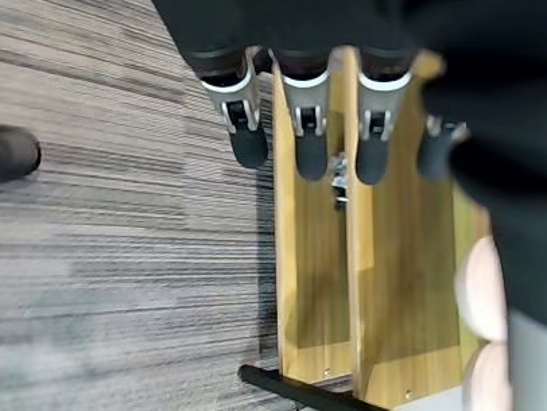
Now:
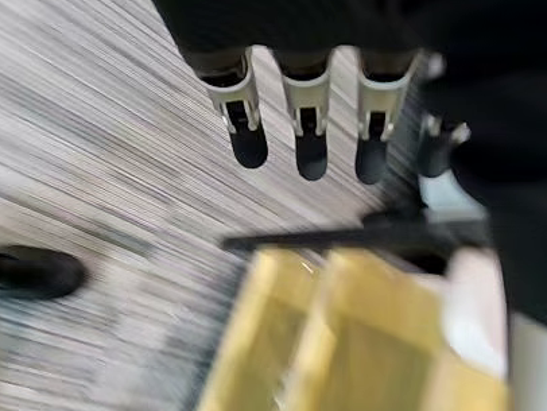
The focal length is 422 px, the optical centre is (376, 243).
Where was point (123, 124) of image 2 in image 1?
out of view
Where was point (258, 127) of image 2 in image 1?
on the gripper
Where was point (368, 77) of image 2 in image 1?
on the gripper
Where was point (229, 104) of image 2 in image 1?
on the gripper
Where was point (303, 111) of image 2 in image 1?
on the gripper
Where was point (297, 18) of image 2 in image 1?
on the gripper
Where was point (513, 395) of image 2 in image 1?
on the gripper
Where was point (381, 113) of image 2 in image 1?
on the gripper
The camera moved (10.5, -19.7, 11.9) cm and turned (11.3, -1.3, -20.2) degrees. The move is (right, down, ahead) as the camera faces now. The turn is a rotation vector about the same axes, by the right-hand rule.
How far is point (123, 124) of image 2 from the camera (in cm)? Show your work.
In image 1: out of view, so can't triangulate
Depth ~ 56.0 cm
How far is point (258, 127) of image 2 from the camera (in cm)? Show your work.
In image 1: it moves with the camera, so can't triangulate
Depth ~ 16.7 cm
